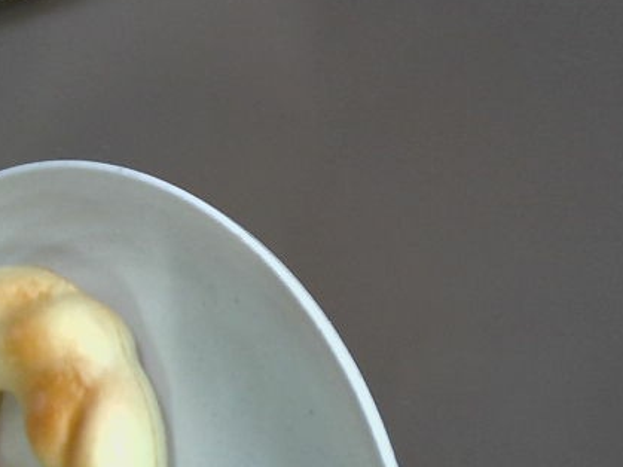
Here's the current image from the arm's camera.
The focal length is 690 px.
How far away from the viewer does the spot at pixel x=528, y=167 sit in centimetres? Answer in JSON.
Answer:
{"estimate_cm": 24.4}
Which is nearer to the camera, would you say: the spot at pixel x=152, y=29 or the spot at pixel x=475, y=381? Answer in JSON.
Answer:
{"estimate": "spot at pixel x=475, y=381"}
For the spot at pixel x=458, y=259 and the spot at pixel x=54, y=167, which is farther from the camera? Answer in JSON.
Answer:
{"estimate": "spot at pixel x=458, y=259"}
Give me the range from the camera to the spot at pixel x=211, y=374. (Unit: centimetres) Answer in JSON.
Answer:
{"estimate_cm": 19.1}
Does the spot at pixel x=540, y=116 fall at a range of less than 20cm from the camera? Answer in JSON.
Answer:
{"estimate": false}
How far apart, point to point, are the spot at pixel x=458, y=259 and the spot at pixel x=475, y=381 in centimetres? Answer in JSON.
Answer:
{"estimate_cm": 4.5}
